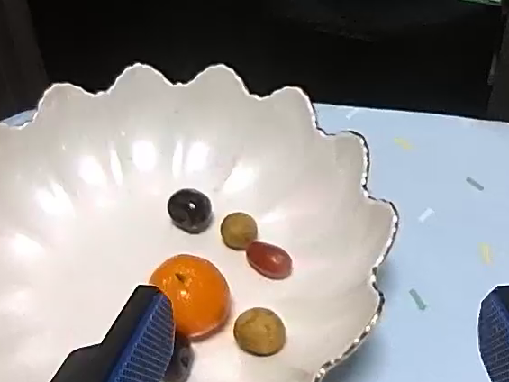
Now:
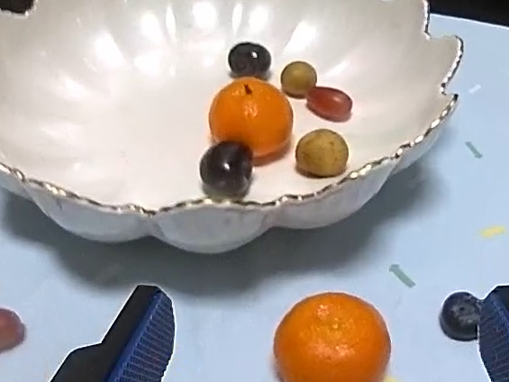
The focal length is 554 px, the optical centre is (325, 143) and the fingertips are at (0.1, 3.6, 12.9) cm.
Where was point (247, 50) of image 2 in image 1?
[185, 200]
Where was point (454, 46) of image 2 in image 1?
[389, 214]
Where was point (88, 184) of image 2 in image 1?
[41, 368]
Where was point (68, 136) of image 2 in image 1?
[17, 307]
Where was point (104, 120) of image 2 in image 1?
[51, 285]
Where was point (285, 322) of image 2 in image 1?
out of view
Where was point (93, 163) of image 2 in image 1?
[43, 333]
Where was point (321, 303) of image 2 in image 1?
out of view
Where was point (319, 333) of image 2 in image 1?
out of view
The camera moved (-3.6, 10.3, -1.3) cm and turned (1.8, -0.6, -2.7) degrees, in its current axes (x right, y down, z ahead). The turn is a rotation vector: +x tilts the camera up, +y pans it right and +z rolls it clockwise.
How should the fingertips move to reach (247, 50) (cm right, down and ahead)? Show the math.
In image 1: (185, 200)
Lens distortion: small
With the camera's turn undone = (185, 200) rotated by (-1.8, 0.6, 2.7) degrees = (188, 211)
Shift in y = 211 - 50 = 161 px
Pixels from centre = 211 - 143 = 68 px
Depth = (focal length * move down - pixels from centre * move ahead) / shift = (554 * 10.3 - 68 * (-1.3)) / 161 = (5706.2 - (-88.4)) / 161 = 5794.6 / 161 = 36.0 cm
Right of the camera ≈ -5.2 cm
Down from the camera ≈ -6.2 cm
From the fingertips = (right, down, depth) - fingertips = (-5.2, -6.2, 36.0) - (0.1, 3.6, 12.9) = (-5.3, -9.8, 23.1) cm
Would the fingertips close on that exact spot? no
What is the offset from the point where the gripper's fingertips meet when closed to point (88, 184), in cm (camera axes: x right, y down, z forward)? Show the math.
In image 1: (41, 368)
Lens distortion: too large to triangulate
Estimated depth ≈ 27.3 cm
Right of the camera ≈ -12.5 cm
Down from the camera ≈ 2.1 cm
From the fingertips = (right, down, depth) - fingertips = (-12.5, 2.1, 27.3) - (0.1, 3.6, 12.9) = (-12.6, -1.5, 14.4) cm
Would the fingertips close on that exact spot? no
